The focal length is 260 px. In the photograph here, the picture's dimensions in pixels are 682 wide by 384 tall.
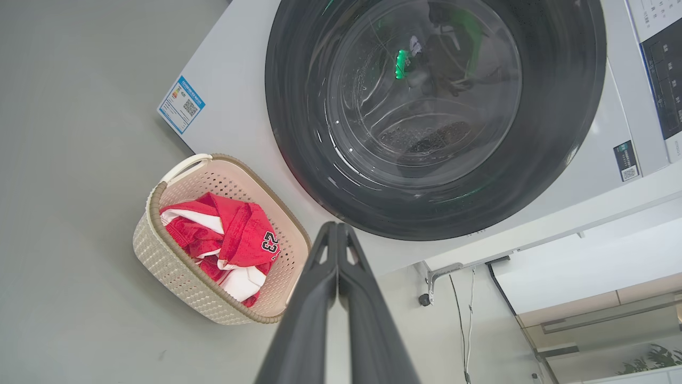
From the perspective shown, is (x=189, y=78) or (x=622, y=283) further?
(x=622, y=283)

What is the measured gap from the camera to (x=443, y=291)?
166.1 centimetres

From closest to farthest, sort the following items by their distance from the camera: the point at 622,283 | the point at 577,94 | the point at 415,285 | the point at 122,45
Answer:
the point at 577,94 → the point at 122,45 → the point at 415,285 → the point at 622,283

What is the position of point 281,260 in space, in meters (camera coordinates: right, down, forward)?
(-0.136, 0.124, 0.588)

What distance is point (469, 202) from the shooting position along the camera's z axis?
44.6cm

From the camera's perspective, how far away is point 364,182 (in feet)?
1.617

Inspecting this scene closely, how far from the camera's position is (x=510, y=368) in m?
2.125

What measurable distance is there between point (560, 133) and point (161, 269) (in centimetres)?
61.7

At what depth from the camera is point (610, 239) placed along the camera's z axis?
8.573ft

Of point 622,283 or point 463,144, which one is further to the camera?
point 622,283

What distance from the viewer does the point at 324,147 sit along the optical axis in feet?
1.541

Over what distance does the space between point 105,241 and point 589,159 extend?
773mm

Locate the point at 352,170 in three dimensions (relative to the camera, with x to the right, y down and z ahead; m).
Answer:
(0.020, -0.064, 0.492)

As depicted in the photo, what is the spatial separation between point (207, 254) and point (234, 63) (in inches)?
13.50

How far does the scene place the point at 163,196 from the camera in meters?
0.390

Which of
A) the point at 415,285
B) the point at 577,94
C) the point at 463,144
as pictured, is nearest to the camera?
the point at 577,94

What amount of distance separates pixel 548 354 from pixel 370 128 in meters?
4.222

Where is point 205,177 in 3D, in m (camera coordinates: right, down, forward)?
(-0.260, -0.053, 0.496)

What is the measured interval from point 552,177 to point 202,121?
25.01 inches

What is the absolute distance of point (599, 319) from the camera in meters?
2.966

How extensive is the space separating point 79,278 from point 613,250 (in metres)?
3.957

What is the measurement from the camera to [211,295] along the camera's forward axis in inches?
14.69
